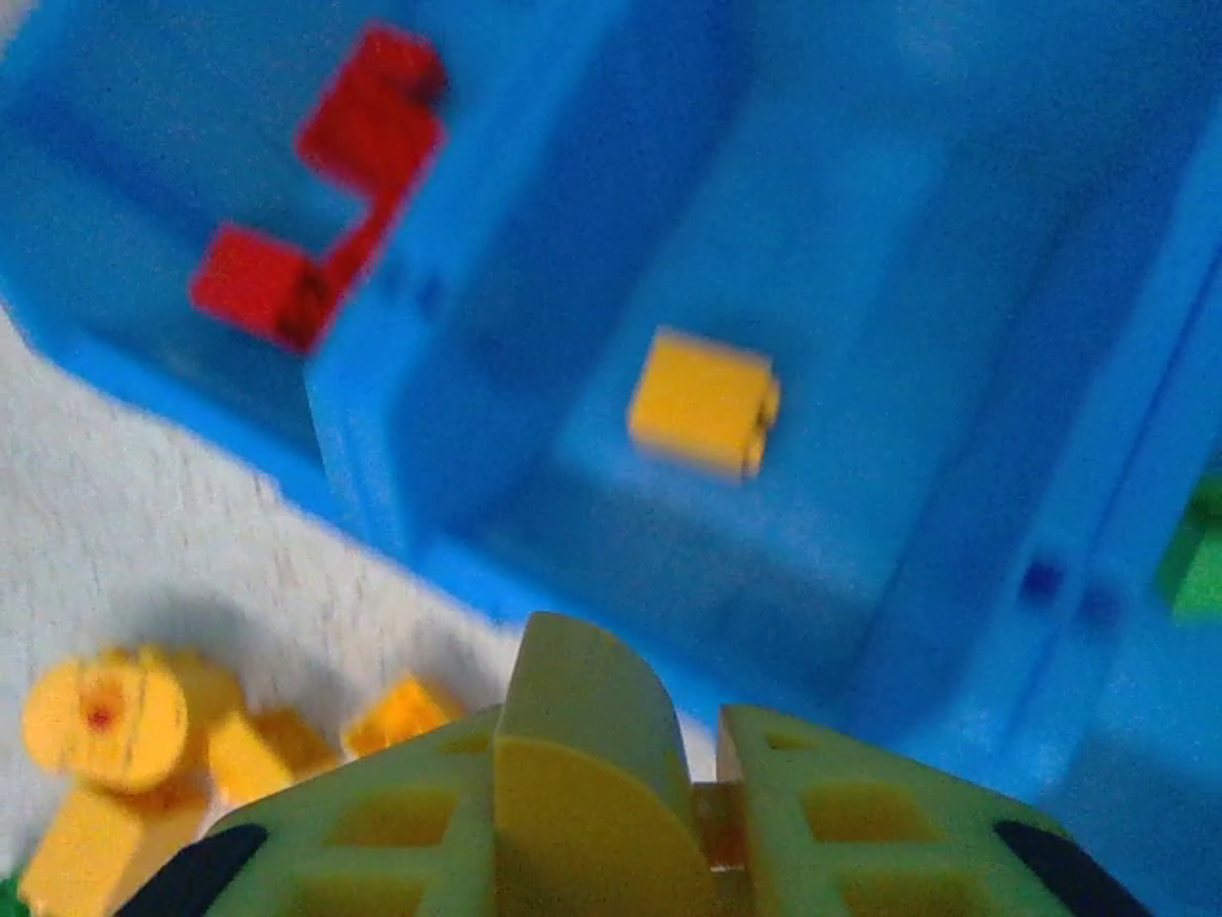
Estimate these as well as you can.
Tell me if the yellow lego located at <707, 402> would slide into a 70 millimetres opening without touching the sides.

Yep

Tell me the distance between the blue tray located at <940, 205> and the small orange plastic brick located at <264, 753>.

The actual distance between the blue tray located at <940, 205> and the small orange plastic brick located at <264, 753> is close to 298 millimetres.

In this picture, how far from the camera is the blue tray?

The blue tray is at a depth of 268 millimetres.

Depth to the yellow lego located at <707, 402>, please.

Seen from the camera, the yellow lego located at <707, 402> lies at a depth of 235 millimetres.

